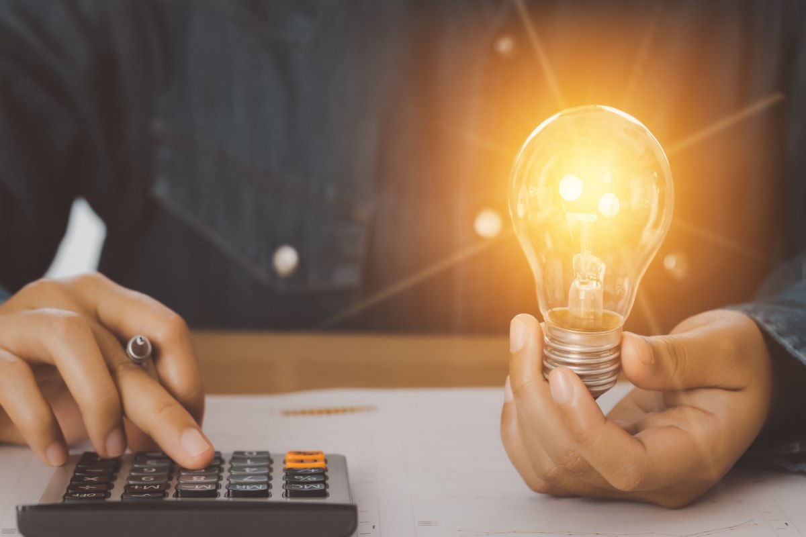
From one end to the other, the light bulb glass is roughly 10.3 cm.
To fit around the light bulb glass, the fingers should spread 5.4 cm.
